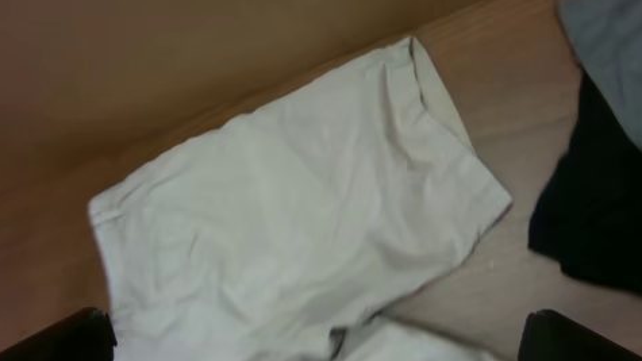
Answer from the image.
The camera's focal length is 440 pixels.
Q: When the black garment located at [612, 227] is dragged toward the photo's centre, which side of it trails, left or right?
A: Right
Q: Hooking the black garment located at [612, 227] and towing it leftward across the picture would take it which way, away from the centre or toward the centre?
A: Toward the centre
